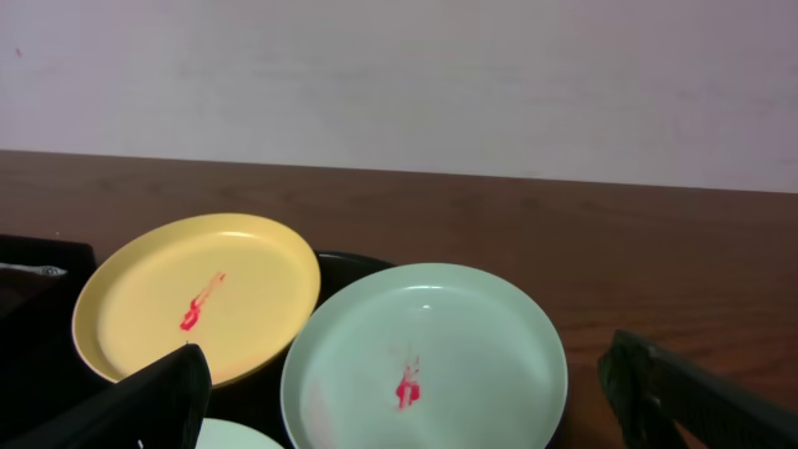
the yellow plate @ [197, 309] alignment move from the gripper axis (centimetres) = left by 16.4; down by 13.1
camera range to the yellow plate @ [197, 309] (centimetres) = 33.1
